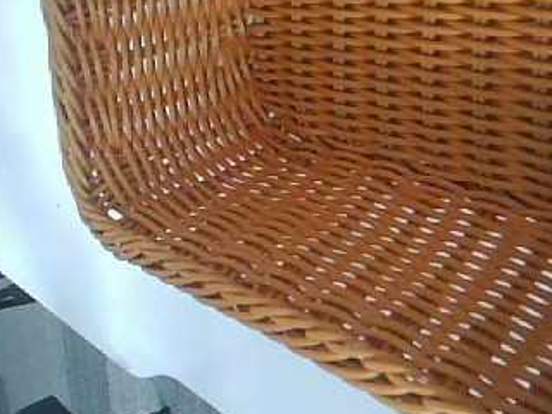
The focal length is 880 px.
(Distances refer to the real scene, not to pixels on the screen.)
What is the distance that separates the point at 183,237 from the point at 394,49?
104 millimetres

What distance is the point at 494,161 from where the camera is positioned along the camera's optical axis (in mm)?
297

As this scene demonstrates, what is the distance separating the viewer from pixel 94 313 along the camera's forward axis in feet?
1.831

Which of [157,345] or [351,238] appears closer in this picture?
[351,238]

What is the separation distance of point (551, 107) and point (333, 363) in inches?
4.08

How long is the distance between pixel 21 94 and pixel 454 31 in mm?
342

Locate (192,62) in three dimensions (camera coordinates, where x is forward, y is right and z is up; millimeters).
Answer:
(363, -35, 60)

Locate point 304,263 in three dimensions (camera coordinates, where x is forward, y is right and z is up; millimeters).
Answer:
(300, 10, -19)

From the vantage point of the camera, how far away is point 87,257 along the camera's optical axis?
54.6 cm

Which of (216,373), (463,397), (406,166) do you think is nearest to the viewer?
(463,397)

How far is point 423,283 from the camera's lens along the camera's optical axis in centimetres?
27.6

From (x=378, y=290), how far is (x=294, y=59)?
4.49 inches

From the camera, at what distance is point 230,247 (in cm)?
31.9

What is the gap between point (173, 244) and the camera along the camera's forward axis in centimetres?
33.0

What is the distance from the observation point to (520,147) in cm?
28.6

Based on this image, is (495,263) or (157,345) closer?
(495,263)

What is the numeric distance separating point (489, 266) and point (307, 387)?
0.161 m

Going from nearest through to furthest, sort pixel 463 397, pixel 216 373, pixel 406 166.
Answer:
pixel 463 397 → pixel 406 166 → pixel 216 373

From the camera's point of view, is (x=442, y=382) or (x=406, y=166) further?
(x=406, y=166)

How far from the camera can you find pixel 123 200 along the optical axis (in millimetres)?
355

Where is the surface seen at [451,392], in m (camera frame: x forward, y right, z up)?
(0.233, 0.045, -0.047)

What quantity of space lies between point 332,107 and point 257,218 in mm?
53

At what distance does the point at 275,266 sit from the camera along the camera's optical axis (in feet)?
0.994
